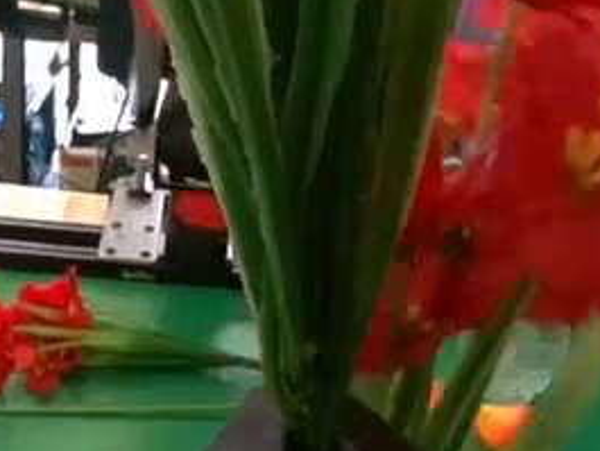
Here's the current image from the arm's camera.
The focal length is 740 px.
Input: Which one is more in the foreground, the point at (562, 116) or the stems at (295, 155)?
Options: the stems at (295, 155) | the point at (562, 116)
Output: the stems at (295, 155)
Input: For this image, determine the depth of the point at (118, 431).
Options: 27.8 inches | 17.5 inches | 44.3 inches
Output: 17.5 inches
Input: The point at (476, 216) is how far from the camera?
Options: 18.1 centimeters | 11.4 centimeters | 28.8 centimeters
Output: 11.4 centimeters
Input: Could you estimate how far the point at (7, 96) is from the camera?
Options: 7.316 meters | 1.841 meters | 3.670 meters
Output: 1.841 meters
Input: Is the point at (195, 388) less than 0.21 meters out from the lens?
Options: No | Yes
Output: No
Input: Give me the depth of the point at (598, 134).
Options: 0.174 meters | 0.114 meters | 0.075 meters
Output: 0.114 meters
